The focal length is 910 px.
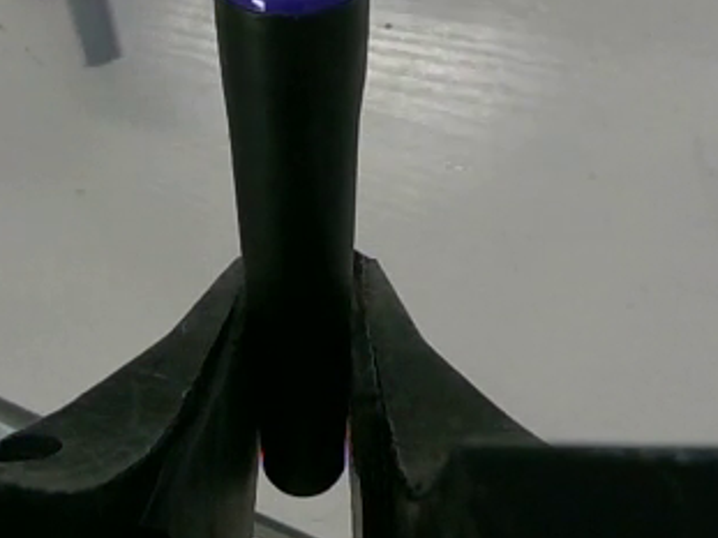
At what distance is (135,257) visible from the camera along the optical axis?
390 mm

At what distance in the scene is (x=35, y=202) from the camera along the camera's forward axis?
40.5cm

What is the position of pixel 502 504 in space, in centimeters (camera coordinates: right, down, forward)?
(0.5, 0.8, 3.4)

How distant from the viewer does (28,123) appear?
38.6 centimetres

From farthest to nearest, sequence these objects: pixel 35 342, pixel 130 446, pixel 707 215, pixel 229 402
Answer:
1. pixel 35 342
2. pixel 707 215
3. pixel 229 402
4. pixel 130 446

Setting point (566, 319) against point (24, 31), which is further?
point (24, 31)

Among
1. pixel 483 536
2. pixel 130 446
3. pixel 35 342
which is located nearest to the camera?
pixel 483 536

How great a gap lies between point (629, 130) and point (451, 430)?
209mm

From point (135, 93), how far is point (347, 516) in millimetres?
198

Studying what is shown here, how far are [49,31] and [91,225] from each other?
3.38 inches

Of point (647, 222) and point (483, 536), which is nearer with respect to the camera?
point (483, 536)

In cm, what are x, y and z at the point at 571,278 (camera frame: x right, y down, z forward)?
(6.9, 0.3, 30.0)

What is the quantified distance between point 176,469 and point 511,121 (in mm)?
231

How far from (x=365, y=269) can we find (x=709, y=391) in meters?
0.197

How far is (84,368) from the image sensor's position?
0.439 meters

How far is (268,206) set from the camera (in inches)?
4.14

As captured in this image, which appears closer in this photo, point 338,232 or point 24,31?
point 338,232

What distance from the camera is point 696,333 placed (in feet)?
0.949

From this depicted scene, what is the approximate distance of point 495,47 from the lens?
277 mm

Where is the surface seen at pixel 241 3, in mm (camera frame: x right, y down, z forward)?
(-12, -26, 86)

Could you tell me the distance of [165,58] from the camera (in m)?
0.337

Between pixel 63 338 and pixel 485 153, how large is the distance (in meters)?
0.242

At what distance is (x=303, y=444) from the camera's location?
0.432ft
